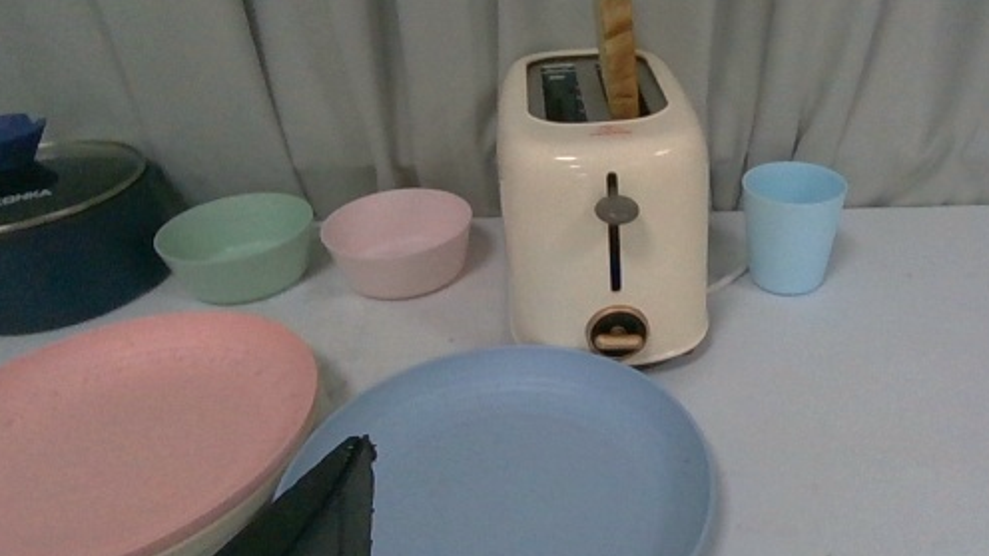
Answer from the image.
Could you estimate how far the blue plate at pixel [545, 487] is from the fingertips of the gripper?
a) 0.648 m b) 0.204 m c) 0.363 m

c

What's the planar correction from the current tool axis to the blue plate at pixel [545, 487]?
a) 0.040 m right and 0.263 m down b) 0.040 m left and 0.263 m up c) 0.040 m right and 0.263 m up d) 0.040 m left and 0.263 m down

d

